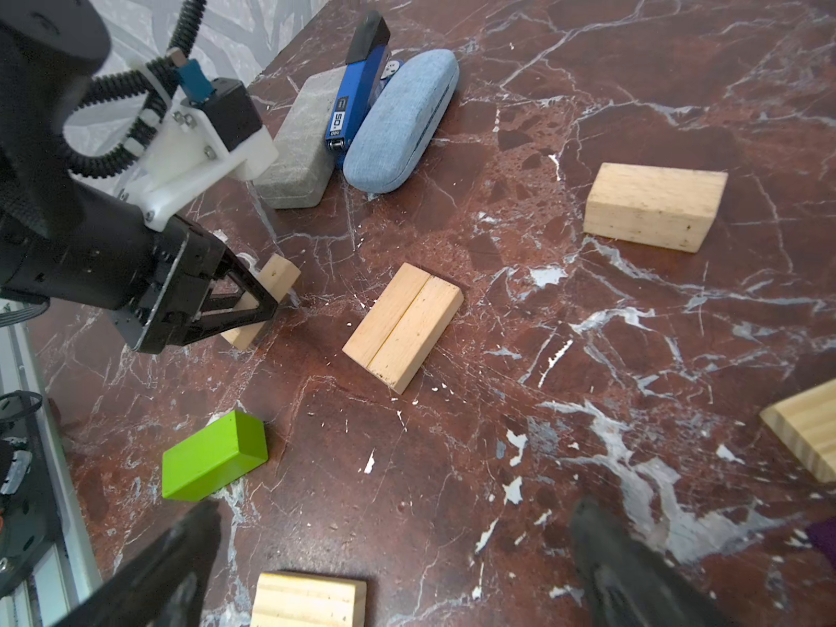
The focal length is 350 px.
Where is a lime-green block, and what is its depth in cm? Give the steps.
Location: (221, 451)
Edges: (197, 432), (227, 484)
Size in pixels = √((227 − 197)² + (484 − 432)²) = 60 px
Physical size ≈ 3.9 cm
Distance = focal length × physical size / size in pixels = 350 × 3.9 / 60 = 22.8 cm
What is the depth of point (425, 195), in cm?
30.3
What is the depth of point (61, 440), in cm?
33.7
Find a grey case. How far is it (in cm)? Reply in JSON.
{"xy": [291, 186], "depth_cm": 33.2}
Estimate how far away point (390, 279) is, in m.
0.276
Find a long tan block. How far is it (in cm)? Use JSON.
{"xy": [646, 205], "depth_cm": 19.4}
